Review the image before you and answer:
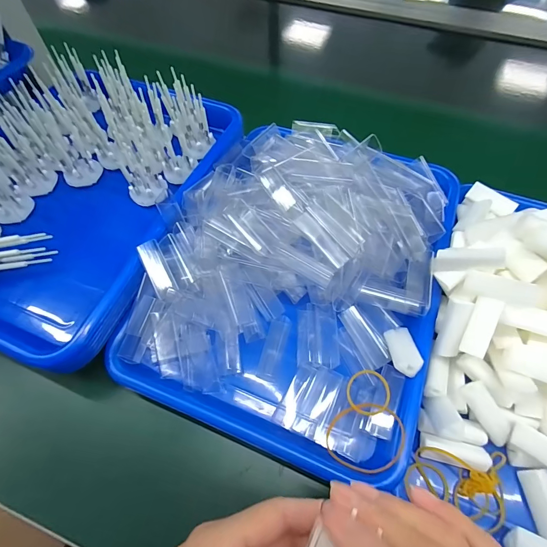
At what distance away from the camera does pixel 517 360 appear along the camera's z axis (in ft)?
0.830

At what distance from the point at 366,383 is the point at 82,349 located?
227 millimetres

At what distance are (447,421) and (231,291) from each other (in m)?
0.196

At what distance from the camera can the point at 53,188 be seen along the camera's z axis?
0.366m

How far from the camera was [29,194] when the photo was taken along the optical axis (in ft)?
1.157

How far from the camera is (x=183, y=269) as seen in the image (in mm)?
297

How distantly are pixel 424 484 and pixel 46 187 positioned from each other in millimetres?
447

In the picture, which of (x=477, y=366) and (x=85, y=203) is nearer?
(x=477, y=366)

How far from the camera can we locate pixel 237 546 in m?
0.173

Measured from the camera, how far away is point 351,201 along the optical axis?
317 mm

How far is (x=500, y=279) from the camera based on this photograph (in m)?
0.264

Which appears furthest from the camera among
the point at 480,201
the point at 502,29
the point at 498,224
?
the point at 502,29

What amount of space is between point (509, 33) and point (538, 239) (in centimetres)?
134.4

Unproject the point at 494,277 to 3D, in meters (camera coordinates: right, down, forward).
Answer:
(0.172, 0.003, 0.265)

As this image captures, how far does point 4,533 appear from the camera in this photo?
1.511 feet

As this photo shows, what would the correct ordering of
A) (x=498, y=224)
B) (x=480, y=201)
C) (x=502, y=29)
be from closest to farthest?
(x=498, y=224), (x=480, y=201), (x=502, y=29)

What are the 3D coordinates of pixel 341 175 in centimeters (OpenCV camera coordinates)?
(6.4, -9.3, 32.0)

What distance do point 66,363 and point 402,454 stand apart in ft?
0.843

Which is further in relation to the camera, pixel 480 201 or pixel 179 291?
pixel 480 201

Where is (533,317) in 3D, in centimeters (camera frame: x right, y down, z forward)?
(19.0, 3.2, 24.9)

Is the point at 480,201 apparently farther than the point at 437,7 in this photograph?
No

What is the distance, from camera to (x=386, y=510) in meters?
0.176

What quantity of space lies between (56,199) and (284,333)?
283 millimetres
